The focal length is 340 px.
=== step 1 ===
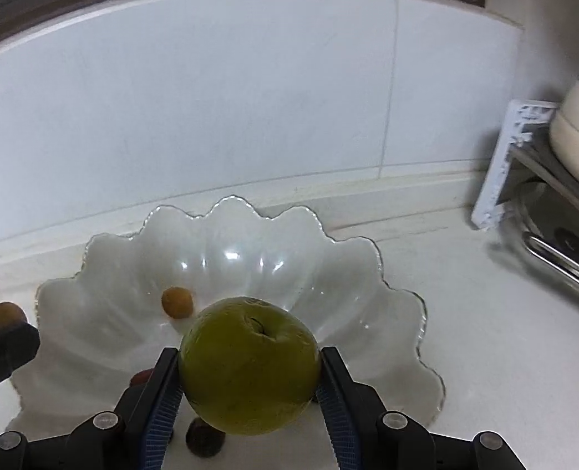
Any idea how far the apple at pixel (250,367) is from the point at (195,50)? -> 234 mm
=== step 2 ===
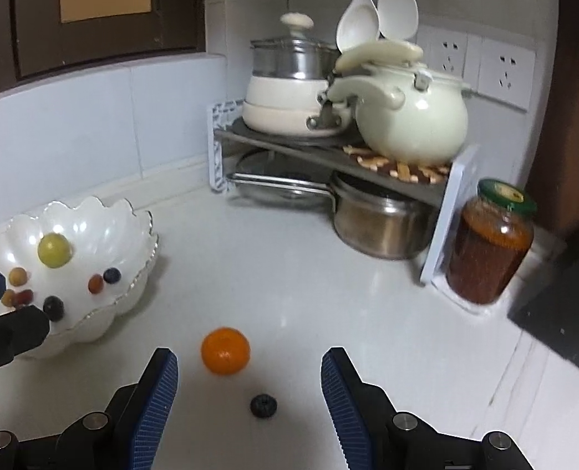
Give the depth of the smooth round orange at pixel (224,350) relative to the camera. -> 278 mm
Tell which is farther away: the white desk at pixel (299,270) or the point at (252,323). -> The white desk at pixel (299,270)
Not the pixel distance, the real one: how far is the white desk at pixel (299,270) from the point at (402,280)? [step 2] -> 136 mm
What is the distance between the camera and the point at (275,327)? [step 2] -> 347 mm
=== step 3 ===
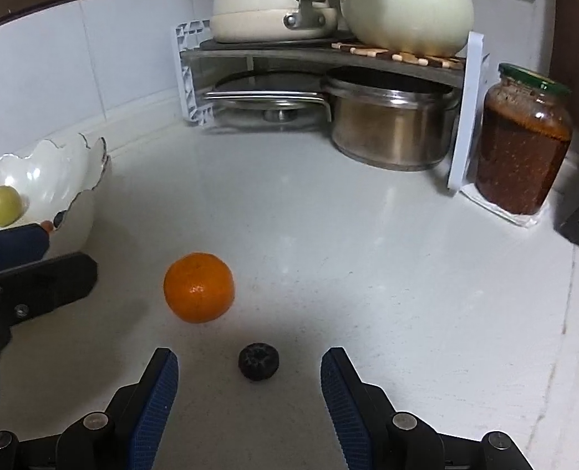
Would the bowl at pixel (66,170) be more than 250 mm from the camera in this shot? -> Yes
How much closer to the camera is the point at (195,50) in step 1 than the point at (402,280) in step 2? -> 201 mm
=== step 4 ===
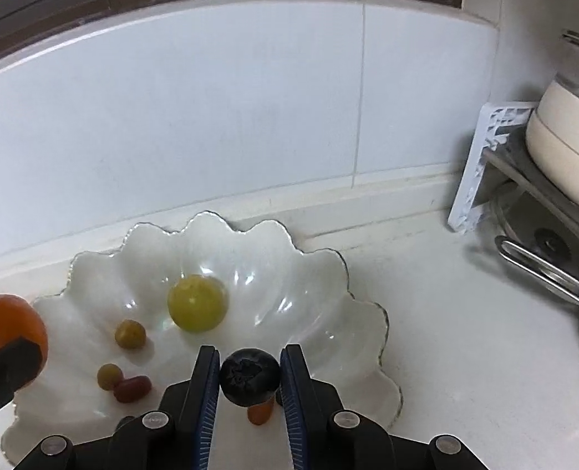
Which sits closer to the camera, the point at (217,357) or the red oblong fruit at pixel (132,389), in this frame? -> The point at (217,357)
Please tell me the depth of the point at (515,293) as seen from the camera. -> 320 mm
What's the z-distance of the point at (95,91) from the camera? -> 223 mm
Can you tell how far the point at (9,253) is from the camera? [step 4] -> 278 mm
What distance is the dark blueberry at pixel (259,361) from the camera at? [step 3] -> 171 mm
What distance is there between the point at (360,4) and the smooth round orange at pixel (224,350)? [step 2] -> 479 mm
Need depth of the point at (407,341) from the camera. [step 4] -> 282 mm
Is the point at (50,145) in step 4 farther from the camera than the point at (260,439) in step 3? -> Yes
